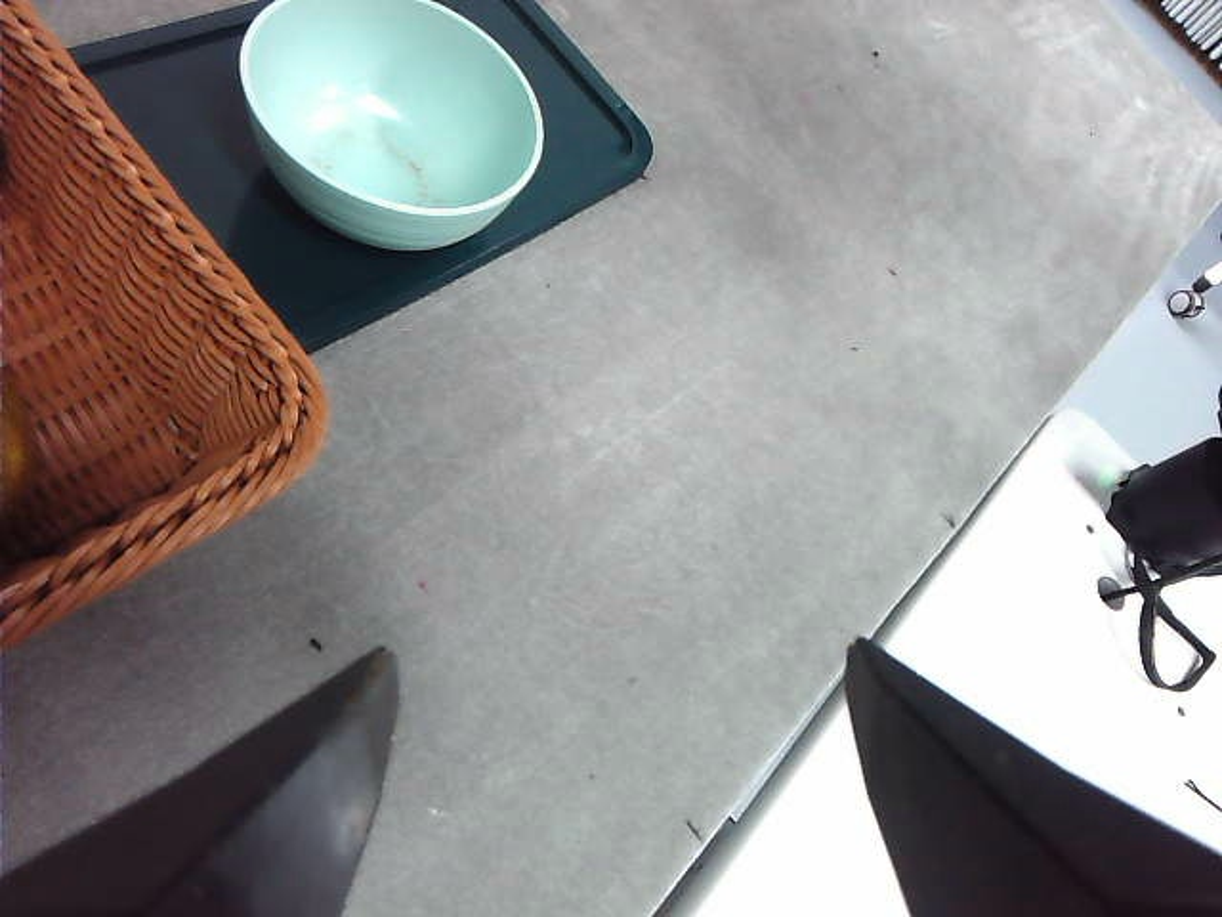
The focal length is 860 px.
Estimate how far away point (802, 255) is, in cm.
50.1
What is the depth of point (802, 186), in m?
0.527
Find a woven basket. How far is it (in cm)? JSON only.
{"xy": [176, 402], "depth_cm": 30.8}
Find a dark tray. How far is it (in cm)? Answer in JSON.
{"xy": [167, 77], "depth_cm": 38.0}
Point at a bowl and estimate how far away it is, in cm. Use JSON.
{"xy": [396, 123], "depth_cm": 41.4}
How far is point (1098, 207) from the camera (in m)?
0.656
